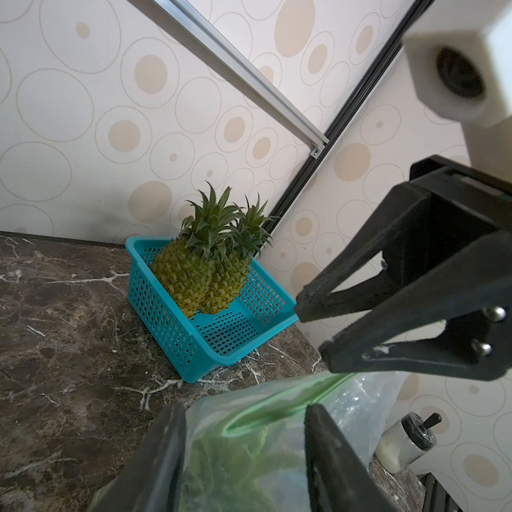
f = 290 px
Q: do i go right to grab the teal basket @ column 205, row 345?
A: Nope
Q: How much more forward travel do the fingers need to be level with the teal basket, in m?
A: 0.24m
